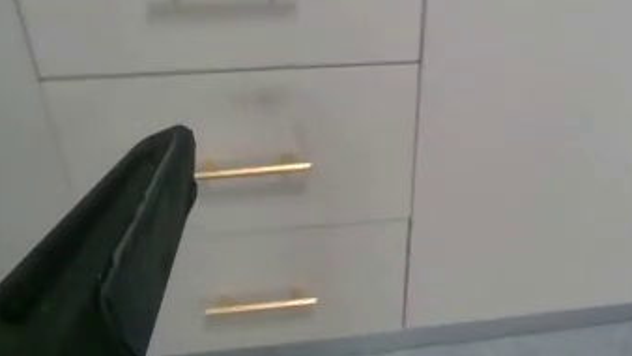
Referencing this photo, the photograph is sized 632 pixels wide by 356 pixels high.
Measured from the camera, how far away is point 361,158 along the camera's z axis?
740 millimetres

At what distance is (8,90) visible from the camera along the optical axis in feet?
2.159

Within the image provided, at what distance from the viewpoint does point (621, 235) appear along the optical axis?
875mm

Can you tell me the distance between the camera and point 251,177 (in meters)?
0.743

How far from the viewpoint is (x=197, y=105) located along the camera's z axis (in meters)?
0.682

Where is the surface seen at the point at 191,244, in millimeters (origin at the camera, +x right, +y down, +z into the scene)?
(-156, 84, 800)

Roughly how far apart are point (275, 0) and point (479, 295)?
54.6cm

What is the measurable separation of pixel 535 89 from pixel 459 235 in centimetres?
23.5

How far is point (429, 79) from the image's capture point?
685mm

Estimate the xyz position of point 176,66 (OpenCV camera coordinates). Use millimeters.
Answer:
(-144, -117, 652)

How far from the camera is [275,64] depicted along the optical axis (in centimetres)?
66.0

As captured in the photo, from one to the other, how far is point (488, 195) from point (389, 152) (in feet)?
0.529

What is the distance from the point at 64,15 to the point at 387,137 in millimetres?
365

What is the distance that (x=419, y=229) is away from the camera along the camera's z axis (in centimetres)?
81.9

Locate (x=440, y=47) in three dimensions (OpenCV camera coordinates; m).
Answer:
(0.138, -0.144, 0.662)

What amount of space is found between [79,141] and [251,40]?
22.4 cm

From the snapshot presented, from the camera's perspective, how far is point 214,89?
0.671m

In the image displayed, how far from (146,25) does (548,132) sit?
487 mm
